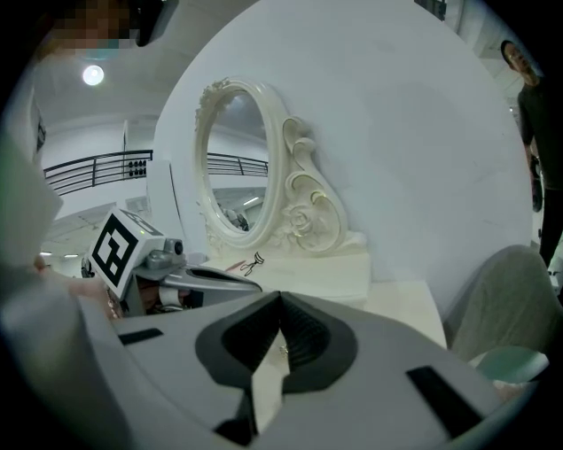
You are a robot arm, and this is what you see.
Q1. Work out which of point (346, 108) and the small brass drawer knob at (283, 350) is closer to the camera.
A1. The small brass drawer knob at (283, 350).

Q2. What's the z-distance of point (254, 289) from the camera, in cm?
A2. 13.7 cm.

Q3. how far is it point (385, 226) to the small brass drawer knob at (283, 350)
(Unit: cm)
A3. 29.3 cm.

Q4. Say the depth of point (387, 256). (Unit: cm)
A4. 24.4 cm.

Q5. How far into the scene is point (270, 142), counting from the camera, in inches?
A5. 11.5 in.

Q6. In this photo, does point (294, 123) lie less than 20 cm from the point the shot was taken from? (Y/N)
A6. N.

